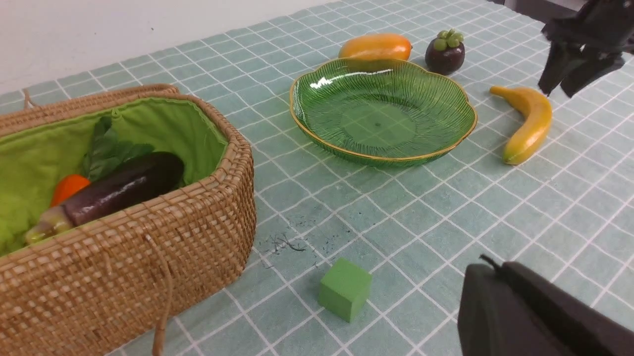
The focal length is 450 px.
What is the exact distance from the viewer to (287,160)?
22.04 inches

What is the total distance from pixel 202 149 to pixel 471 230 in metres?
0.298

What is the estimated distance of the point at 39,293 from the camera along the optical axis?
0.972ft

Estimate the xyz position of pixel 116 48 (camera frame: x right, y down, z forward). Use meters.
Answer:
(-0.324, -0.215, 0.717)

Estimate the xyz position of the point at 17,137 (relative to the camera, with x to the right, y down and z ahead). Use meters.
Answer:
(-0.261, -0.040, 0.388)

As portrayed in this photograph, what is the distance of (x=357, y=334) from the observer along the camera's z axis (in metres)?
0.390

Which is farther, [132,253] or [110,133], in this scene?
[110,133]

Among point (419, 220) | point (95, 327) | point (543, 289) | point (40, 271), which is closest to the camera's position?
point (543, 289)

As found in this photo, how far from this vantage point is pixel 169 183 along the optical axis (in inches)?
17.47

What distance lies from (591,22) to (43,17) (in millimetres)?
705

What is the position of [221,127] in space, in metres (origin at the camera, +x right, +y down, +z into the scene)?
(-0.088, -0.050, 0.401)

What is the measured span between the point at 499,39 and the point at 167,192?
2.347ft

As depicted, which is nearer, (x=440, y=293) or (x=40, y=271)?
(x=40, y=271)

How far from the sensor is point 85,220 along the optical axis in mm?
362

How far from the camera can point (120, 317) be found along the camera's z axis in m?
0.352

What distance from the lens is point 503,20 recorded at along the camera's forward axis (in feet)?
3.100

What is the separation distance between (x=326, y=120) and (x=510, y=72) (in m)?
0.361

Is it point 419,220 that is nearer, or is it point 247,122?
point 419,220

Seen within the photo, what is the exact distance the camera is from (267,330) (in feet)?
1.274

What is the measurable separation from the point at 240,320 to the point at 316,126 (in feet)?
1.000

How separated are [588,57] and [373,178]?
291mm

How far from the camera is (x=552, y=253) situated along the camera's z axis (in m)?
0.471

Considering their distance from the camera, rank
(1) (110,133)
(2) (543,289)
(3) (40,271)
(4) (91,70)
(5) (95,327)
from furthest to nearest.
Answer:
(4) (91,70) → (1) (110,133) → (5) (95,327) → (3) (40,271) → (2) (543,289)
